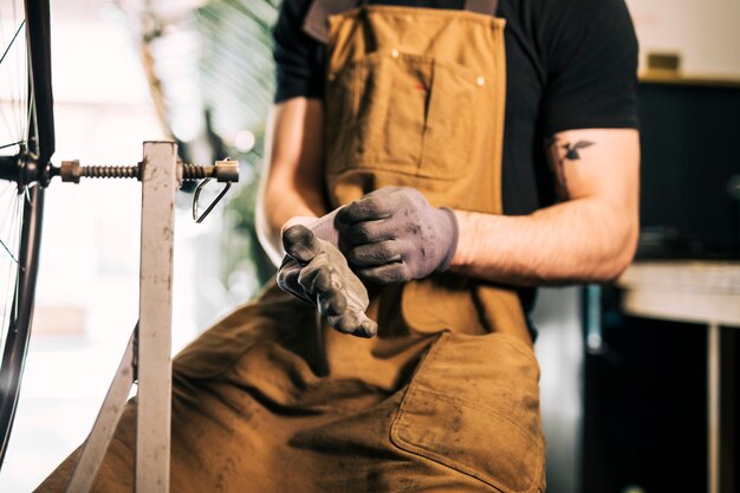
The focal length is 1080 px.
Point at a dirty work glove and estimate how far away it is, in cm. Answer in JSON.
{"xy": [396, 235], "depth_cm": 100.9}
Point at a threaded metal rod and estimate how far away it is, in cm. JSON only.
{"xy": [136, 172], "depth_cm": 88.9}
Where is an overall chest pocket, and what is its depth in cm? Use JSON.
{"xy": [402, 116], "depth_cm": 118.4}
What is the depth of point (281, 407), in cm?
110.3
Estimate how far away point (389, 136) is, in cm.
118.3
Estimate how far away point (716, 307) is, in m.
1.442
